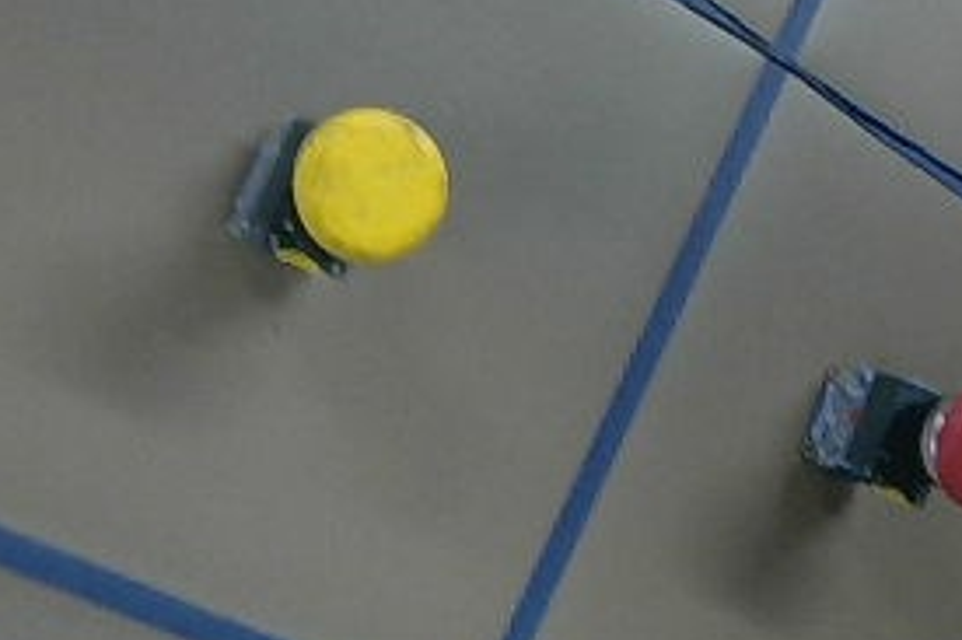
(1) What would you say the width of the yellow button is? (in cm) Roughly is fine.
Solution: 4 cm.
(2) How far off is the yellow button from whoever took this picture? (in cm) Roughly is fine.
Solution: 40 cm.
